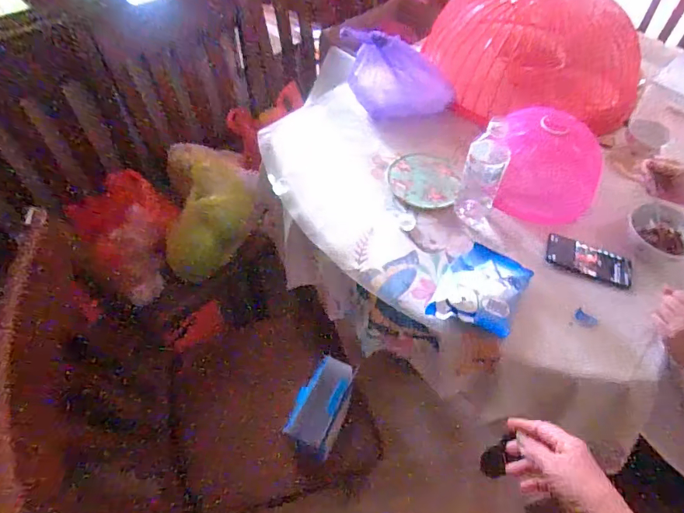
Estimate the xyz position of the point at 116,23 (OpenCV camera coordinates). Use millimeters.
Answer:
(-519, -542, 1085)

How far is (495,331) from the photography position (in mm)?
653

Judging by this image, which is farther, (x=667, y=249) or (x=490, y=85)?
(x=490, y=85)

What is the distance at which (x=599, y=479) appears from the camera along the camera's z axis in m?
0.417

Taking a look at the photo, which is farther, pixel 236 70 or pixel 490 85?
pixel 236 70

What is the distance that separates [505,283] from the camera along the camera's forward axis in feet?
2.287

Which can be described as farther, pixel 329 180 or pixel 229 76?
pixel 229 76

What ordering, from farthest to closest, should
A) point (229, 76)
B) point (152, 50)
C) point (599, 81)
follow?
point (229, 76), point (152, 50), point (599, 81)

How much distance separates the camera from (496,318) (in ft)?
2.153

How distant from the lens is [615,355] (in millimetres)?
661

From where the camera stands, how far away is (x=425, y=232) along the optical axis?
0.806 m

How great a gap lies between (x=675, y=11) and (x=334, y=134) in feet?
5.303

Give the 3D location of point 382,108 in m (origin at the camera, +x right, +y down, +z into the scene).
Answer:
(0.090, -0.324, 0.963)

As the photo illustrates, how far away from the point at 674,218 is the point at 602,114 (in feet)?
1.163

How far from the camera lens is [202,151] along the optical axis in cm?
119.3

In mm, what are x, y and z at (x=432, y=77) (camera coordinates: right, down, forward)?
(208, -408, 989)

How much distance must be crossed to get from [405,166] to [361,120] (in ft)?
0.659

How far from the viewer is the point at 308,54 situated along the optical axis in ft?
4.730

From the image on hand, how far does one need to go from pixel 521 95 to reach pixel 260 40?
79.4 cm

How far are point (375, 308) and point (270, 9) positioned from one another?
1.015 m

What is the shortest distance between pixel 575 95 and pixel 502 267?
0.537 meters

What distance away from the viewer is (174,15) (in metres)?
1.163

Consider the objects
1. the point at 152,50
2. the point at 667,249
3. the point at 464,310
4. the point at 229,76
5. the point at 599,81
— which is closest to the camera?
the point at 464,310
